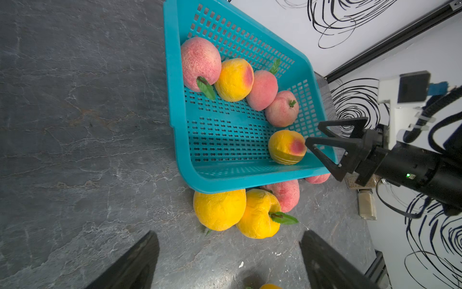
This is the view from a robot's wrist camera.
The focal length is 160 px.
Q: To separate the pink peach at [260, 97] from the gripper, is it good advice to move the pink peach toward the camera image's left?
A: no
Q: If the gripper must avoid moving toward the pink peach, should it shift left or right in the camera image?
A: left
